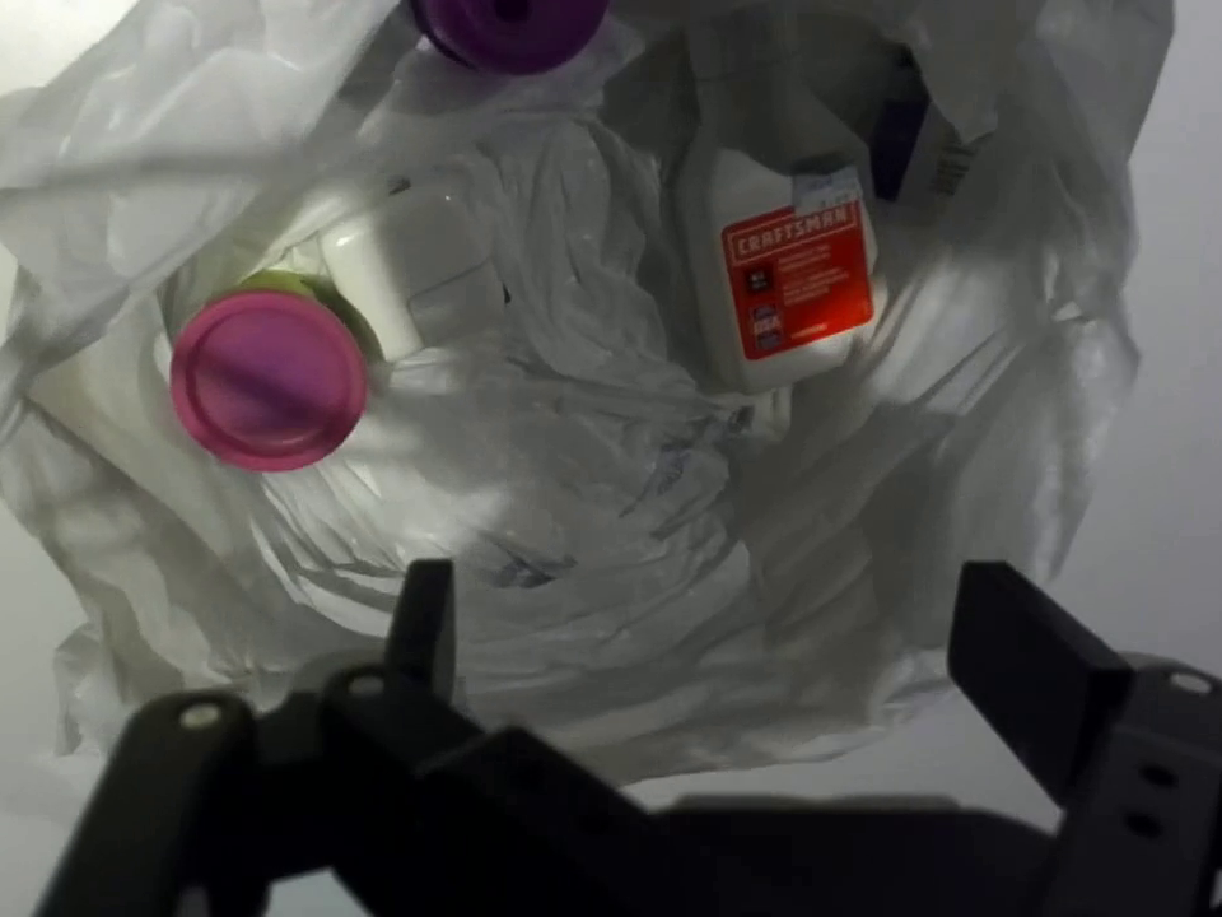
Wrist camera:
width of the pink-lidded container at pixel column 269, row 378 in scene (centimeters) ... 5.1
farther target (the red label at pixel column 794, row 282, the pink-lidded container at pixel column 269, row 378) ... red label
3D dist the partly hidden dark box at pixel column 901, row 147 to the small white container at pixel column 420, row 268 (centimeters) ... 15.1
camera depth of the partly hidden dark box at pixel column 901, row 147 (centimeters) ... 28.5
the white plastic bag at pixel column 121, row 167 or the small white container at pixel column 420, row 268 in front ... white plastic bag
